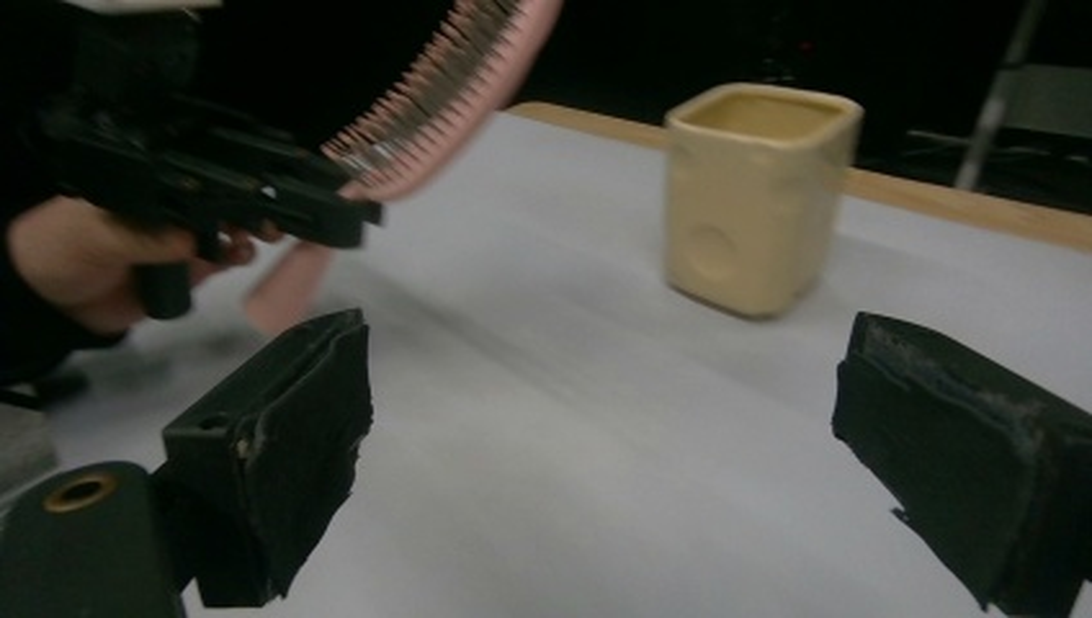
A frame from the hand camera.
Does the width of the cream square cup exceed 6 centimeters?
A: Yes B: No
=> A
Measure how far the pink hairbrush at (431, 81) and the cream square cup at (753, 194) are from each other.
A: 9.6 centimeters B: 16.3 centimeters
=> B
